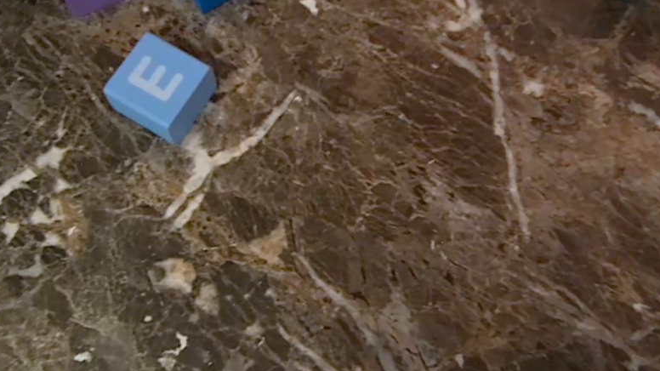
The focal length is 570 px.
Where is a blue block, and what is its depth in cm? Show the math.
Location: (159, 88)
Edge pixels: (122, 65), (201, 111)
Apparent size = sqrt((201 - 122)^2 + (111 - 65)^2) = 91 px
True size ≈ 3.4 cm
Depth = focal length * true size / apparent size = 570 * 3.4 / 91 = 21.3 cm
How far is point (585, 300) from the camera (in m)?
0.214
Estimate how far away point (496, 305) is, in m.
0.212
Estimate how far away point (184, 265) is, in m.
0.212
